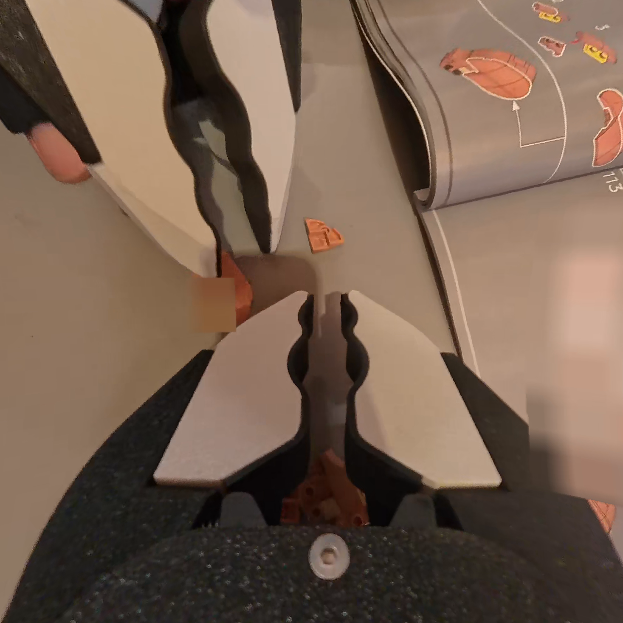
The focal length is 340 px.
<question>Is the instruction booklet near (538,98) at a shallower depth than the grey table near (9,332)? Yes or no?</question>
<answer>yes</answer>
